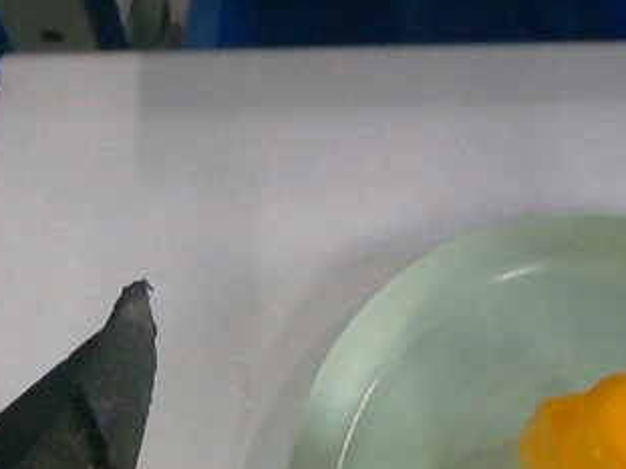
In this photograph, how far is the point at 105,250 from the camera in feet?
0.911

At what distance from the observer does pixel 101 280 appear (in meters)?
0.272

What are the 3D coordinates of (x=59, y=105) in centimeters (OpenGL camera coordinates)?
(-9.3, 4.9, -31.2)

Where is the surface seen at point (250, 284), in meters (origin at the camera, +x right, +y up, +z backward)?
(-0.019, -0.016, -0.267)

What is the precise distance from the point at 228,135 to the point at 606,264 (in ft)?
0.461

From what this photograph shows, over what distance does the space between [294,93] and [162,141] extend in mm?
52

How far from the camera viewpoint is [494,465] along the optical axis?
230mm

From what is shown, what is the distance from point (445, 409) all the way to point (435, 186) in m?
0.082

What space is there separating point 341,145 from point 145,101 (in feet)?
0.250

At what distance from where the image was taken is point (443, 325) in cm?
25.1

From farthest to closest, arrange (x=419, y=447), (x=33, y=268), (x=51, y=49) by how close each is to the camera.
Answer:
(x=51, y=49) → (x=33, y=268) → (x=419, y=447)

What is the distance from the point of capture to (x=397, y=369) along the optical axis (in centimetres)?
24.4

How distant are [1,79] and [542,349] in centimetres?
22.3

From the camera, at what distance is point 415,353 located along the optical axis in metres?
0.247

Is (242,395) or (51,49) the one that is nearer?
(242,395)

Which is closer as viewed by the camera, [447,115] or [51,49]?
[447,115]

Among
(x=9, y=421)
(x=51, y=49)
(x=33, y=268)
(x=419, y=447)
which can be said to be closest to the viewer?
(x=9, y=421)

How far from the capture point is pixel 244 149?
0.973 ft

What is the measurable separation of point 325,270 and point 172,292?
0.160 ft

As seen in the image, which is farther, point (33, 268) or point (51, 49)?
point (51, 49)

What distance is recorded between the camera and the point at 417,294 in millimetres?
250

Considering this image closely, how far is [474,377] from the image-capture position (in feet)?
0.797

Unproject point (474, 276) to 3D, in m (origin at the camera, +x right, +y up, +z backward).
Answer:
(0.051, -0.013, -0.255)
